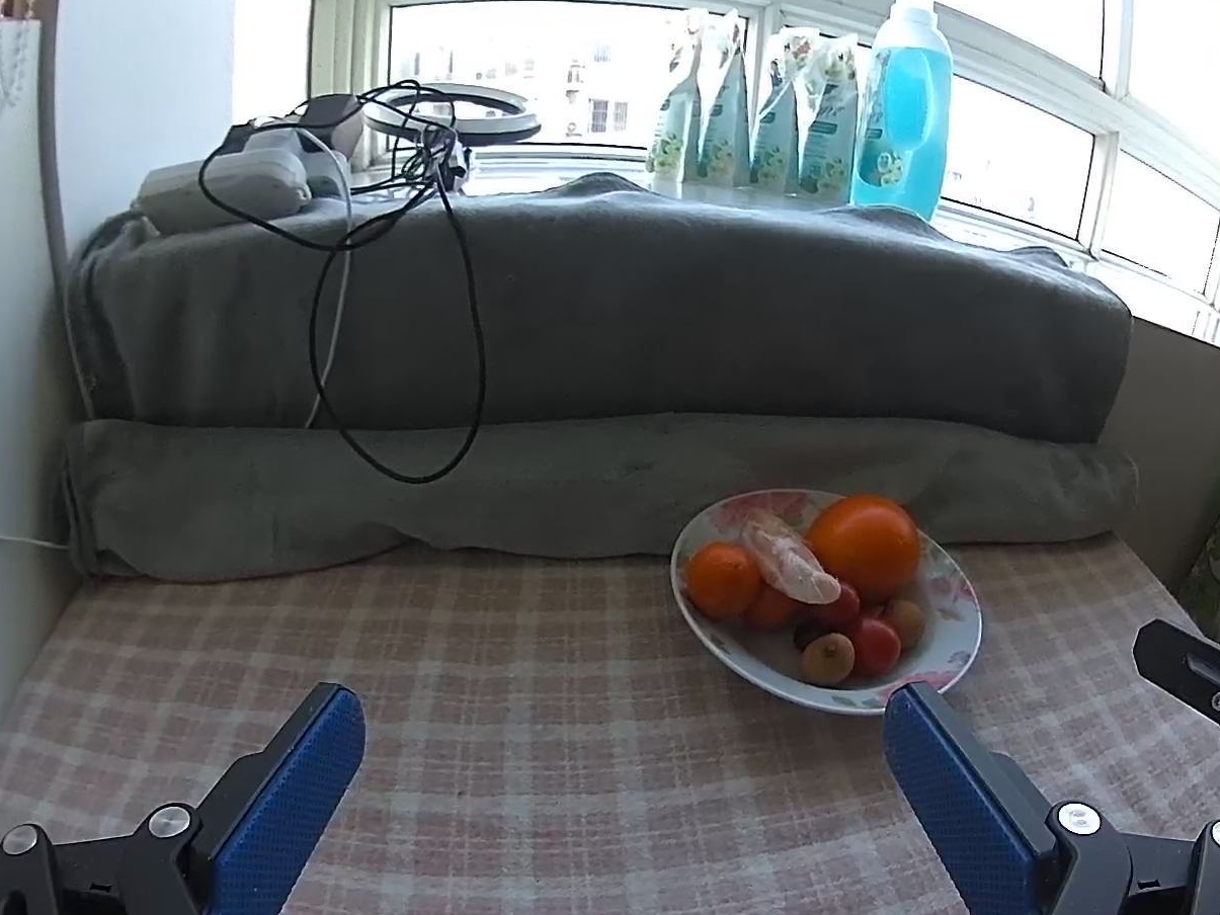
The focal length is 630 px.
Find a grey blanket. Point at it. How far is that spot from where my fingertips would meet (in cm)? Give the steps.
Where the fingertips would meet: at (623, 670), depth ≈ 13.1 cm
Grey blanket: at (166, 503), depth ≈ 31.8 cm
Ahead = object depth - fingertip depth = 31.8 - 13.1 = 18.7 cm
Right of the fingertips ≈ -29.0 cm
Down from the fingertips ≈ -3.8 cm
Total distance = √(ahead² + right² + down²) = √(18.7² + (-29.0)² + (-3.8)²) = 34.7 cm
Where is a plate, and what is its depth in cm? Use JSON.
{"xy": [942, 654], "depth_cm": 29.3}
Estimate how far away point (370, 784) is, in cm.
24.0
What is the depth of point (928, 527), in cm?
40.4
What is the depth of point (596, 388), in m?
0.376
